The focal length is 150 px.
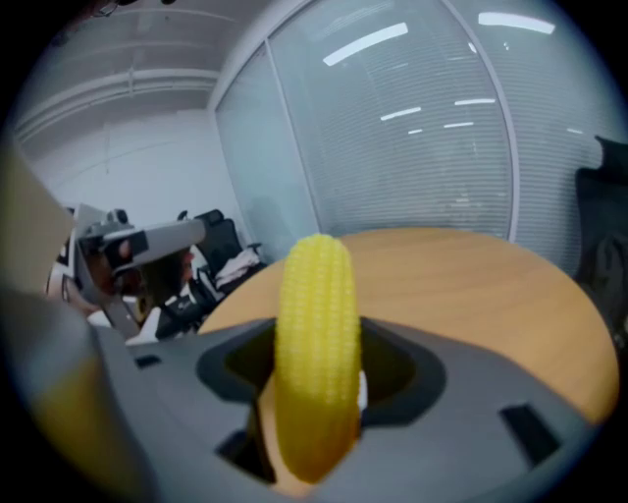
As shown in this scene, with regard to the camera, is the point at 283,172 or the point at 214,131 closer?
the point at 283,172

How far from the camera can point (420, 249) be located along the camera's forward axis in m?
0.427

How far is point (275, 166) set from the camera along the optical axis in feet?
3.367

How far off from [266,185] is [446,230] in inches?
50.33

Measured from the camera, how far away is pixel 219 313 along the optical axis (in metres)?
0.365

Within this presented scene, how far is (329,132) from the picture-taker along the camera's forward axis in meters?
0.685

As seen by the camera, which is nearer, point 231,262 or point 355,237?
point 355,237

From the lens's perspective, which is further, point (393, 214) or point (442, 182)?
point (393, 214)

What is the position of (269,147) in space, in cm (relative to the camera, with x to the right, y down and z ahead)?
(-36.9, -76.4, 97.6)

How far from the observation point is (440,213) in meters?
0.546

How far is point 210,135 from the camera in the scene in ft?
4.361

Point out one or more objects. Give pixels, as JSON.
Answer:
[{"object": "corn cob", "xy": [315, 344]}]

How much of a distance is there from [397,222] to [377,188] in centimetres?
20.2

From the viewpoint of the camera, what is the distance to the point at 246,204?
1.512 m

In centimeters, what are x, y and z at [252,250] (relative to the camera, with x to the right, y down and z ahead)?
(-73.5, 2.7, 159.3)

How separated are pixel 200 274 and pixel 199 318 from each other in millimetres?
418

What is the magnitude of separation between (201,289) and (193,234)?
4.194ft

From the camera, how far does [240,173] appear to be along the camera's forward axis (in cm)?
133.6
